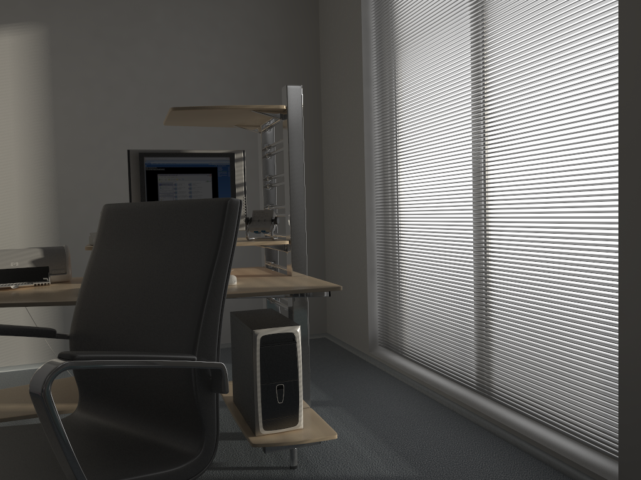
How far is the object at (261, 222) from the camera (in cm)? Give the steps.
Edge pixels: (246, 223), (277, 223)
True size ≈ 14.2 cm
Size in the image = 277 - 246 = 31 px
Focal length ≈ 560 px
Distance = focal length * true size / size in the image = 560 * 14.2 / 31 = 256.5 cm
